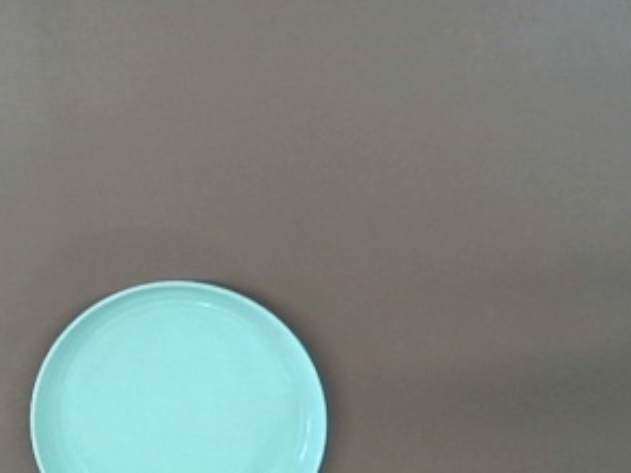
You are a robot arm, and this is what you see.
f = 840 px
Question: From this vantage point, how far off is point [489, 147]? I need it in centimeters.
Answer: 56.6

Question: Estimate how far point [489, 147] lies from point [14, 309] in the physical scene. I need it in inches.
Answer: 13.2

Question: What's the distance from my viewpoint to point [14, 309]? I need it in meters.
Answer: 0.550

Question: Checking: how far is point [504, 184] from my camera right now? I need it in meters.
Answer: 0.571

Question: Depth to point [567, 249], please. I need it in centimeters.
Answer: 58.0

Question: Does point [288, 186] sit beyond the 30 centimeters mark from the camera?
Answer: yes

